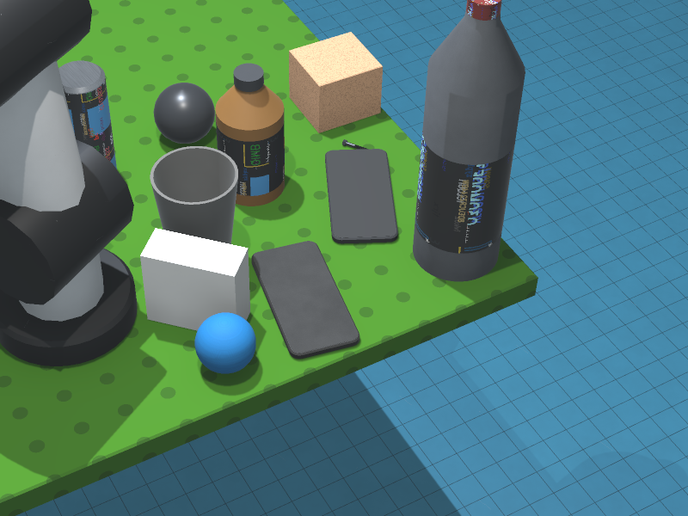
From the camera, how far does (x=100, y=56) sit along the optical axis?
1.608m

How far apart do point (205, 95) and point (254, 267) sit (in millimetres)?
224

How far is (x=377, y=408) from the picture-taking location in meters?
2.264

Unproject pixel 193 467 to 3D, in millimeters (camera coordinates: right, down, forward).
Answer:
(-240, 335, 2170)

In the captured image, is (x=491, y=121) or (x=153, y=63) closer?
(x=491, y=121)

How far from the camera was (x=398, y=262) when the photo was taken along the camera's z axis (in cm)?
137.6

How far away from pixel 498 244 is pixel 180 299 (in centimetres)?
32.3

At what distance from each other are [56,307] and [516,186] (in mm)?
1550

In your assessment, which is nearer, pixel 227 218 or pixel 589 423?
pixel 227 218

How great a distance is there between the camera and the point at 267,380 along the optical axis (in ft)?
4.143

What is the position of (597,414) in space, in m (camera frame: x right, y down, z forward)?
(0.424, 0.261, 2.266)

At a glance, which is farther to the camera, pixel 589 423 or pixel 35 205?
pixel 589 423

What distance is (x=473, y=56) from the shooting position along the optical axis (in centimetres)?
118.5

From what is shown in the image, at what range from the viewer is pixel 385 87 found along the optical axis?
9.439 feet

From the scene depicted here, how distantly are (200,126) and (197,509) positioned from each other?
0.844 m

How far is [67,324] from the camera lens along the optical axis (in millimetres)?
1259

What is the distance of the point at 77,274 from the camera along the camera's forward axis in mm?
1232
